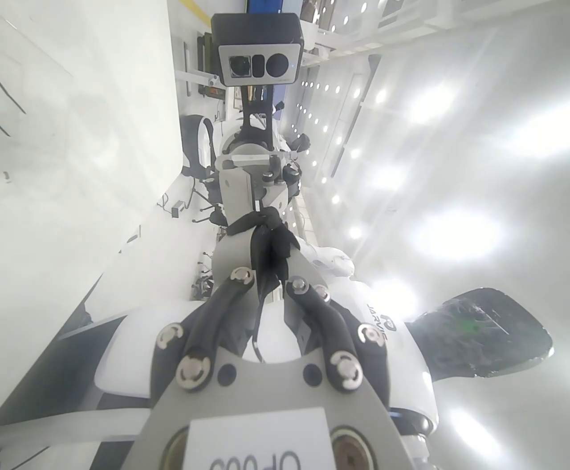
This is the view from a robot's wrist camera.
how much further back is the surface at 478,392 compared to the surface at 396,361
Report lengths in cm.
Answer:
267
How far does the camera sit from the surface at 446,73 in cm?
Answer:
391
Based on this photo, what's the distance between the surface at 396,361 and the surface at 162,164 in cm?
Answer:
71
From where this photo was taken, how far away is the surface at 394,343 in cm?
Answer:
37
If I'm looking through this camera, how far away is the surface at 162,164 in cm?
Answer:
56
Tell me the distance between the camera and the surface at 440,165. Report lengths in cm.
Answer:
398
